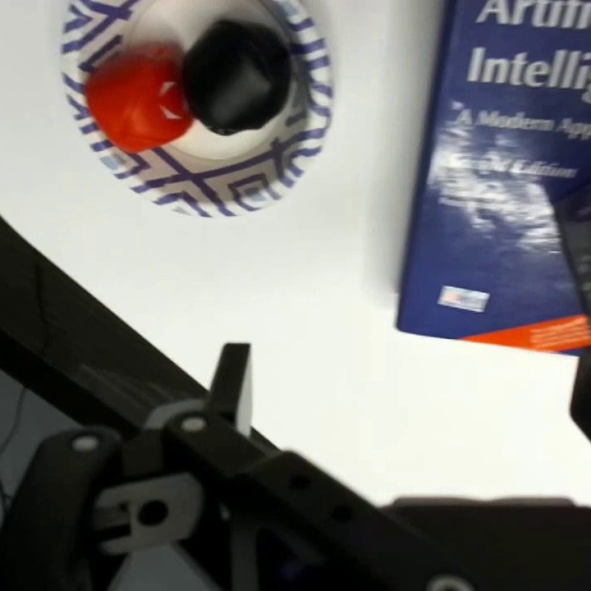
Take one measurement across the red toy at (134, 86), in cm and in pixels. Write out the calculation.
Actual size ≈ 5.1 cm
Opposite edges: (128, 52), (147, 148)
Size in the image = √((147 − 128)² + (148 − 52)²) = 98 px
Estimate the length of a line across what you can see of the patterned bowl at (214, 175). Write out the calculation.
Actual size ≈ 14.7 cm
Opposite edges: (71, 108), (331, 108)
Size in the image = 331 − 71 = 260 px
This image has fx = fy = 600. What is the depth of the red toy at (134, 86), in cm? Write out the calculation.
Depth = focal length × actual size / size in the image = 600 × 5.1 / 98 = 31.2 cm
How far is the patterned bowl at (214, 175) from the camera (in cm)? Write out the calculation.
Depth = focal length × actual size / size in the image = 600 × 14.7 / 260 = 33.9 cm
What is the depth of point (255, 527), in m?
0.09
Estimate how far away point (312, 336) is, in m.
0.45
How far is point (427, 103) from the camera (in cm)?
34.3
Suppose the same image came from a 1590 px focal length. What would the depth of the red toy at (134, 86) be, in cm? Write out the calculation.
Depth = focal length × actual size / size in the image = 1590 × 5.1 / 98 = 82.7 cm
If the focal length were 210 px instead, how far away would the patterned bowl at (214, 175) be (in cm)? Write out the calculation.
Depth = focal length × actual size / size in the image = 210 × 14.7 / 260 = 11.9 cm
